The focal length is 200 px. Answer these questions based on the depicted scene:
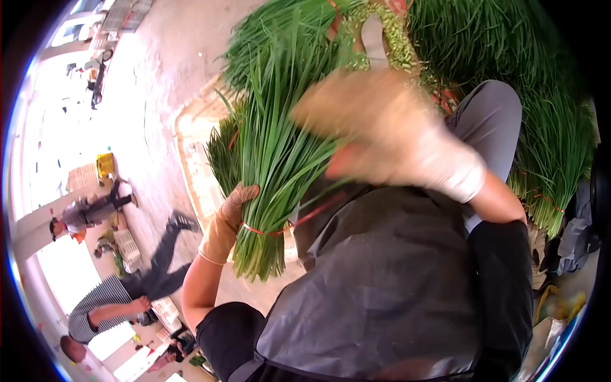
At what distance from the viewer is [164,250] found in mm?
1024

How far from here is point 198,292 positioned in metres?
0.294

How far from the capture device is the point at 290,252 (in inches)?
24.41

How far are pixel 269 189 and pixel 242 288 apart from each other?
139.8 cm

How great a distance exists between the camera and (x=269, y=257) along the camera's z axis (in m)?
0.342

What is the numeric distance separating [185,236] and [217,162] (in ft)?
3.291

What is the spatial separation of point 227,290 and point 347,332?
5.005ft

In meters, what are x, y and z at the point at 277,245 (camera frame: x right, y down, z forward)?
(-0.056, 0.097, 0.352)

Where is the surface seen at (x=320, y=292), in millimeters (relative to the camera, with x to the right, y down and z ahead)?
(15, 125, 226)

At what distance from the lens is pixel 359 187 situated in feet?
1.441

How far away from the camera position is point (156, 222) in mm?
1798

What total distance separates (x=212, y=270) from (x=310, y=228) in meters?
0.250

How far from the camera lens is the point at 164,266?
0.963 m

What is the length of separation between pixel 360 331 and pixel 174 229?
4.853 ft

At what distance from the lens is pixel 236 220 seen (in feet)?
1.124

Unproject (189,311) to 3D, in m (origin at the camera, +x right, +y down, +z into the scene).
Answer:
(-0.233, 0.231, 0.278)

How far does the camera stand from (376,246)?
9.56 inches

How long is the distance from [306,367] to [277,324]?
7.6 cm
